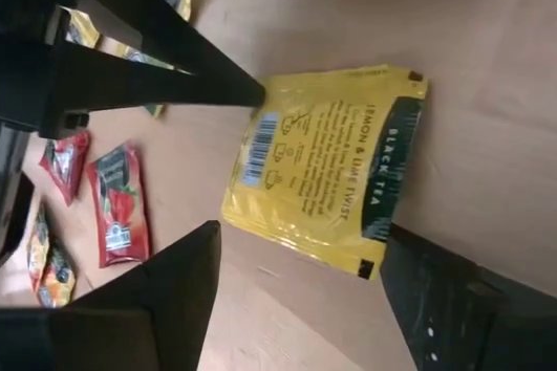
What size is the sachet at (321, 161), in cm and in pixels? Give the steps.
True size ≈ 6.5 cm
Edges: (297, 249), (347, 69)
Size in the image = √((347 - 297)² + (249 - 69)²) = 187 px
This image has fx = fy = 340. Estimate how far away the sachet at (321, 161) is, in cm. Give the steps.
Distance = focal length × true size / size in the image = 340 × 6.5 / 187 = 11.8 cm
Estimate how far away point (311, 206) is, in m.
0.12
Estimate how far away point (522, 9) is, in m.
0.09
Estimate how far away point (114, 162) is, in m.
0.23
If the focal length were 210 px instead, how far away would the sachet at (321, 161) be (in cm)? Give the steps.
Distance = focal length × true size / size in the image = 210 × 6.5 / 187 = 7.3 cm
